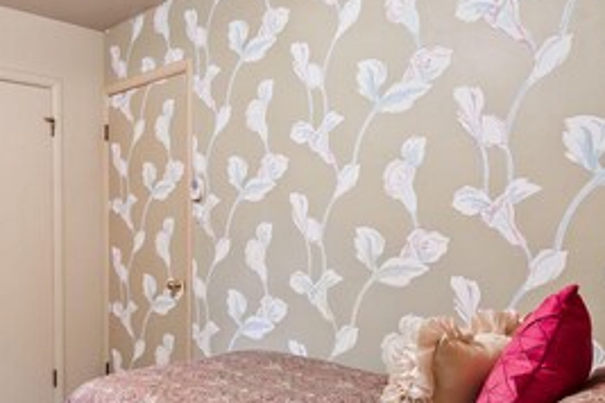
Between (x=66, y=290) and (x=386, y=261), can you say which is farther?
(x=66, y=290)

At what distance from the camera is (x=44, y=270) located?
10.9 feet

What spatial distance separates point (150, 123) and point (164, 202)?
497 millimetres

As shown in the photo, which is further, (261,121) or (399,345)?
(261,121)

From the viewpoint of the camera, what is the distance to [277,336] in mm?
2755

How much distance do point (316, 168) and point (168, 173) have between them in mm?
1031

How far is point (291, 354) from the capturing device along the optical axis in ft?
8.59

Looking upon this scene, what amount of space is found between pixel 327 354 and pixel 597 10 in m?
1.59

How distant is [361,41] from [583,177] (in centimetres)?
102

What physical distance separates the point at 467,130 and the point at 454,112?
3.5 inches

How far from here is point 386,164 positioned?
245 cm

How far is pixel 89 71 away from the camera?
3.64 meters

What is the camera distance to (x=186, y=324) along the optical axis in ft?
10.3

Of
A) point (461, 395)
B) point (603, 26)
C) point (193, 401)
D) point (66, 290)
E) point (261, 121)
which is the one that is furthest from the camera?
point (66, 290)

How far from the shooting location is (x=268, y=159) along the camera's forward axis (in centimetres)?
283

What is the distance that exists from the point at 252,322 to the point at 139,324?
0.98m

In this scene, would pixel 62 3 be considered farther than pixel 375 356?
Yes

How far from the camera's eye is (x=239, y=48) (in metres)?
2.97

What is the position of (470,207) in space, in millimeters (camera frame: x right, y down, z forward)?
(582, 34, 2238)

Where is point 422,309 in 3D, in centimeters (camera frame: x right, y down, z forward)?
(45, 43, 233)

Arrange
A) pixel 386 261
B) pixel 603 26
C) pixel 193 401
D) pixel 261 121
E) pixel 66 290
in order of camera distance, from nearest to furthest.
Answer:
pixel 193 401, pixel 603 26, pixel 386 261, pixel 261 121, pixel 66 290

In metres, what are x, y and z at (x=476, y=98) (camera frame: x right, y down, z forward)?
(0.59, -0.35, 2.24)

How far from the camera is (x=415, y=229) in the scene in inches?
92.9
